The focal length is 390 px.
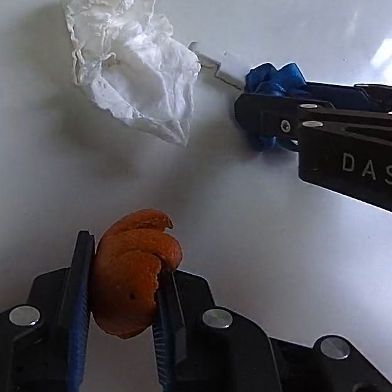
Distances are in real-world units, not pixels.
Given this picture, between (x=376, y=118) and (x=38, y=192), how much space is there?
0.445ft

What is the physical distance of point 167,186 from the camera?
6.93 inches

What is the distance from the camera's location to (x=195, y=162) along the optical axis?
18.5 centimetres

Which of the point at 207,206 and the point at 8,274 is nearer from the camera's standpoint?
the point at 8,274

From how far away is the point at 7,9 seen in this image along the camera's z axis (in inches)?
7.24

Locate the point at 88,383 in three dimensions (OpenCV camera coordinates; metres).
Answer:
(-0.039, 0.076, 0.136)

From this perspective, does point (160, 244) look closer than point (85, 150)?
Yes

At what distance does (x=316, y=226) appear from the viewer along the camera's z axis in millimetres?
194

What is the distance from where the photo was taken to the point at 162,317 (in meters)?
0.09

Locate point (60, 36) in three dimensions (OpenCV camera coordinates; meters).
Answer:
(-0.072, -0.086, 0.188)

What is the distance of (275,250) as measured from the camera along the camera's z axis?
0.598 ft

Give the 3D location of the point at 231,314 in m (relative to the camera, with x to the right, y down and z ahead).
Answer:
(0.009, 0.027, 0.084)

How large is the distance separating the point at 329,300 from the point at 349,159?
0.324 ft

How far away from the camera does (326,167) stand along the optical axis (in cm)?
11.6

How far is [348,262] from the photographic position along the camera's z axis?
0.634 ft

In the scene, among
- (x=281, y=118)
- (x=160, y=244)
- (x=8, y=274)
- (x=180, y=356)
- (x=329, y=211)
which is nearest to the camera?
(x=180, y=356)

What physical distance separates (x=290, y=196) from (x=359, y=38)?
0.17m

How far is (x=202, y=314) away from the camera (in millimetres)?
84

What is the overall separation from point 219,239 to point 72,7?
130 mm

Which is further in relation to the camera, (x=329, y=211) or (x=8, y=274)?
(x=329, y=211)

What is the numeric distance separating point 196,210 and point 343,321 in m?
0.10

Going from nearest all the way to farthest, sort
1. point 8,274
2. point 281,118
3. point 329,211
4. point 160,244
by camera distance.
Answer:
point 160,244 → point 8,274 → point 281,118 → point 329,211

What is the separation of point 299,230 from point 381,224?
6.0cm
